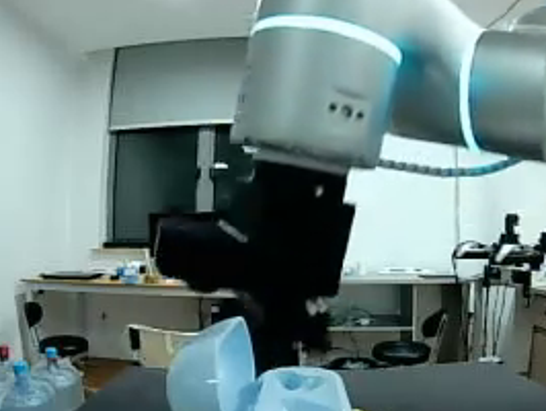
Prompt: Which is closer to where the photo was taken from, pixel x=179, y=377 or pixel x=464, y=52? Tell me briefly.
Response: Between pixel x=464, y=52 and pixel x=179, y=377, the nearer to the camera turns out to be pixel x=179, y=377.

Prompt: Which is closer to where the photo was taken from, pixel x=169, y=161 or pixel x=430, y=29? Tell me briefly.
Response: Between pixel x=430, y=29 and pixel x=169, y=161, the nearer to the camera turns out to be pixel x=430, y=29.

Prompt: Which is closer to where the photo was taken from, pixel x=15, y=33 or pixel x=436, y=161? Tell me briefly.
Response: Between pixel x=436, y=161 and pixel x=15, y=33, the nearer to the camera turns out to be pixel x=15, y=33.

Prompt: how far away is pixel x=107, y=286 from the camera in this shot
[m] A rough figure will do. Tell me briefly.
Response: In this image, the depth of pixel x=107, y=286 is roughly 2.2 m.

